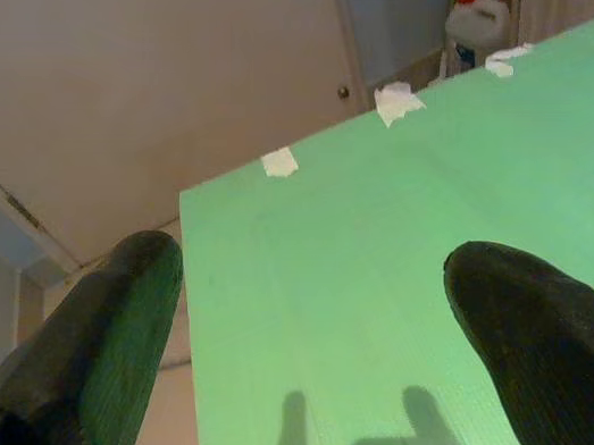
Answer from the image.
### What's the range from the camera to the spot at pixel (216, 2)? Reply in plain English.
Close to 91.1 centimeters.

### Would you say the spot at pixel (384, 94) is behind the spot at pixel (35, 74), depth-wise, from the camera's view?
No

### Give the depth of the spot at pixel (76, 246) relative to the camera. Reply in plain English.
Maybe 113.4 centimeters.

